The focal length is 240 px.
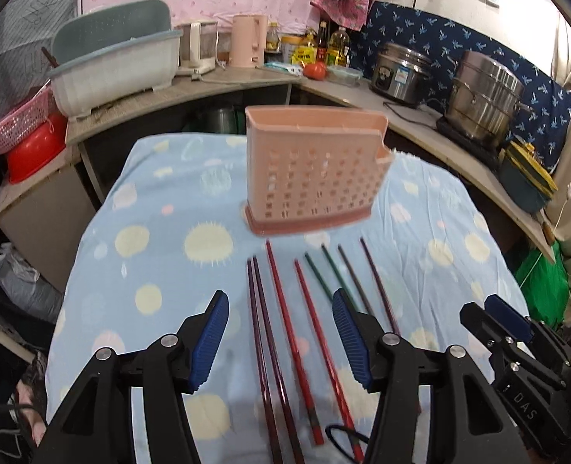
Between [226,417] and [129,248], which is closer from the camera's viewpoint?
[226,417]

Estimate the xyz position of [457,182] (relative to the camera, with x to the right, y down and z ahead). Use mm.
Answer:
(402, -115, 439)

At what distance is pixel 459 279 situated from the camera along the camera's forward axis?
0.931 feet

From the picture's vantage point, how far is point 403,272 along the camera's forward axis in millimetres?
288

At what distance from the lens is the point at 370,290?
0.265m

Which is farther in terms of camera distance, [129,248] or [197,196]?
[197,196]

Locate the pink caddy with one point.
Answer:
(310, 170)

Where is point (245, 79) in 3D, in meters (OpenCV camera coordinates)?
(-0.125, -0.489, 0.641)

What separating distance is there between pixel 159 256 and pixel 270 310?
14.8 cm

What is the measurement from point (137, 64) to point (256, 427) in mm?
764

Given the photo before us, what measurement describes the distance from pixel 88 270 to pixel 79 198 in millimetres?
441

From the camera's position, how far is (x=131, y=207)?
30.5 centimetres

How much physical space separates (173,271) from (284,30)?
1261 mm

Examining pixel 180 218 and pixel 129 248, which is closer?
pixel 129 248

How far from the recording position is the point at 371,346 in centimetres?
7.4

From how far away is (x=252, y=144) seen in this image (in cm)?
21.7

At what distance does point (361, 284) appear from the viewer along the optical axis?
0.270m

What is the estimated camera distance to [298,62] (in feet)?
2.897
